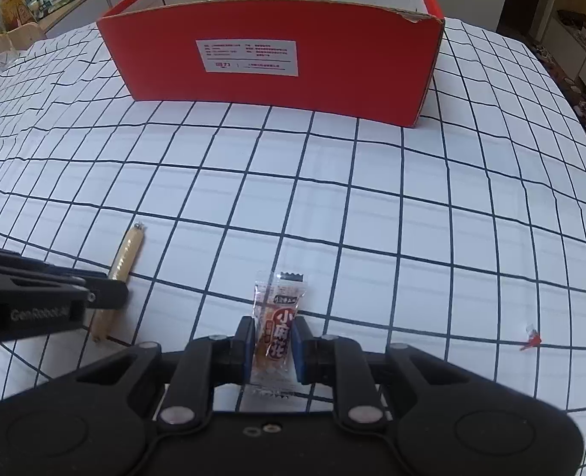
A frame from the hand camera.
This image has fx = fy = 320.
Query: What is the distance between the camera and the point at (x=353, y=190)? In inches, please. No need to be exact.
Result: about 9 in
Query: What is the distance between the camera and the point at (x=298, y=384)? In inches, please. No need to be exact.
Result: about 6 in
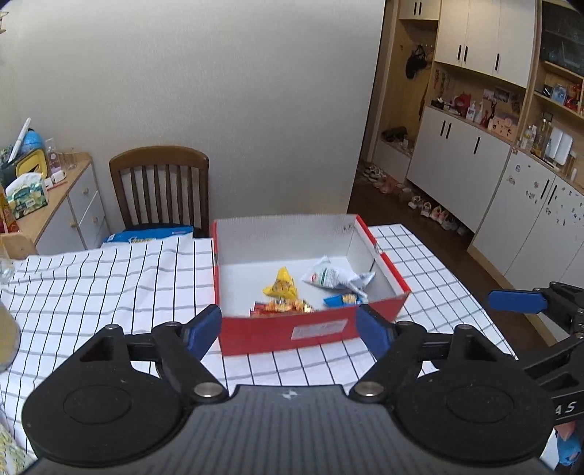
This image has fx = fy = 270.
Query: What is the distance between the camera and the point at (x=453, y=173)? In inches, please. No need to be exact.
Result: about 77 in
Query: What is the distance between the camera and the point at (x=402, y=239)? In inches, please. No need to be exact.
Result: about 26 in
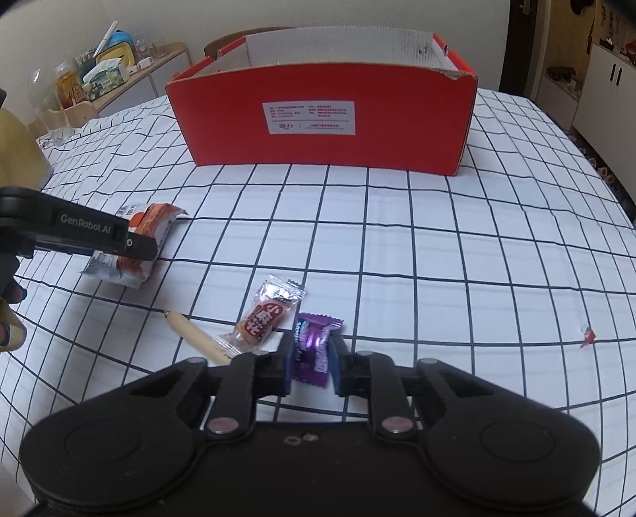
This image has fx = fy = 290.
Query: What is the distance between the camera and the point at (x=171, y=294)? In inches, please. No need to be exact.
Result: about 8 in
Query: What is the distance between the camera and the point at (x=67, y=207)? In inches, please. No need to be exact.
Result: about 4 in
